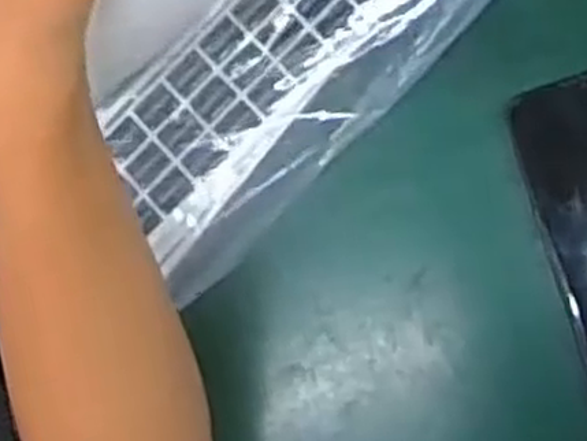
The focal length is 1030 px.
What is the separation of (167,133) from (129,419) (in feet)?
0.493

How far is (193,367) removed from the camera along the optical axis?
1.381ft

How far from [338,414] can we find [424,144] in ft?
0.442

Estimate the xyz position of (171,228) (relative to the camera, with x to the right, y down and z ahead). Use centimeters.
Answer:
(-5.7, 0.3, 48.2)

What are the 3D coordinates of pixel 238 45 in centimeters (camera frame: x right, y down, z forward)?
(-2.6, -8.2, 48.0)

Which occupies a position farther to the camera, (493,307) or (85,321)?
(493,307)

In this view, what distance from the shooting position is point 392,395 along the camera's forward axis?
1.561 ft

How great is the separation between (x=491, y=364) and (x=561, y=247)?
0.215ft

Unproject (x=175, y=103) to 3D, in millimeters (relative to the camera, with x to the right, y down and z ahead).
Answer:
(-56, -56, 486)

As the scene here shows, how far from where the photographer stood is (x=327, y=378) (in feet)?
1.595

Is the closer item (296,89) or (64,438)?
(64,438)

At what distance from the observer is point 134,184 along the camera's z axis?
1.600 feet

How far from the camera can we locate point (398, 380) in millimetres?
474

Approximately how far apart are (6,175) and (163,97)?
0.571 feet

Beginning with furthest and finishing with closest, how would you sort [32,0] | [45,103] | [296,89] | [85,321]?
[296,89]
[85,321]
[45,103]
[32,0]

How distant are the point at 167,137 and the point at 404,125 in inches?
4.48

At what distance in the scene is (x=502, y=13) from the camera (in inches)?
18.63

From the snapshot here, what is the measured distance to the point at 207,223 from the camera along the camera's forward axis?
0.478 metres

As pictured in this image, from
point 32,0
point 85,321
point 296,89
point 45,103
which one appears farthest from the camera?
point 296,89

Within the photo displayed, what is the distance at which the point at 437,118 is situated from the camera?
49.0 cm

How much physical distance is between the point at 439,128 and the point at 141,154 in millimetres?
143

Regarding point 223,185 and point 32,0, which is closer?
point 32,0

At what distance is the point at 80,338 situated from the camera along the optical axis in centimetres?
36.8
